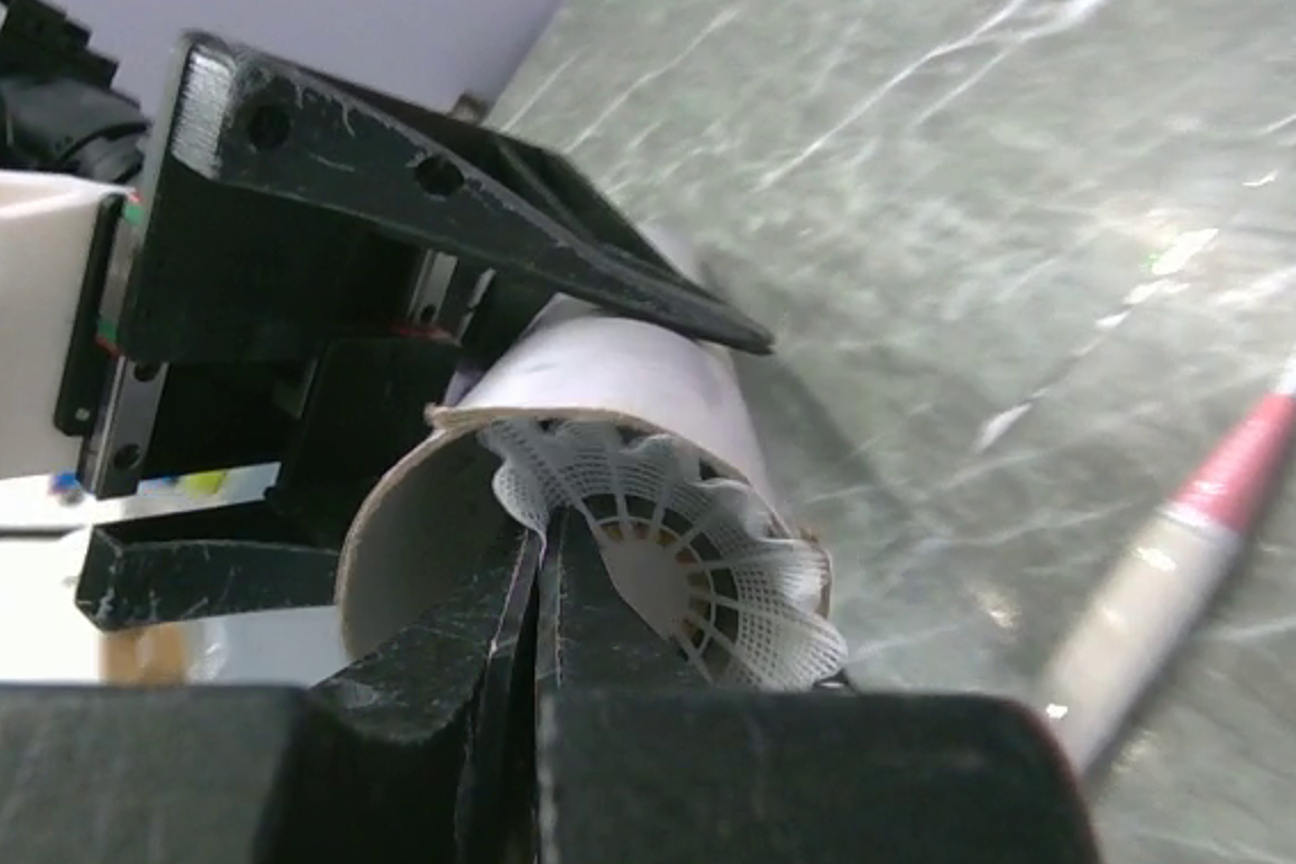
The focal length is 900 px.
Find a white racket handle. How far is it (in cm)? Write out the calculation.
Pixel: (1171, 570)
Opposite edges: (1137, 535), (1221, 591)
Span in pixels = √((1221 - 1137)² + (591 - 535)²) = 101 px
Actual span ≈ 3.1 cm
Depth = focal length × actual span / span in pixels = 900 × 3.1 / 101 = 27.6 cm
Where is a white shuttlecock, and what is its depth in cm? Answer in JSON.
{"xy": [714, 558], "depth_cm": 14.4}
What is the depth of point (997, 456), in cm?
35.5
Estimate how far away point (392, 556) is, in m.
0.15
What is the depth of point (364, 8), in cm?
68.7
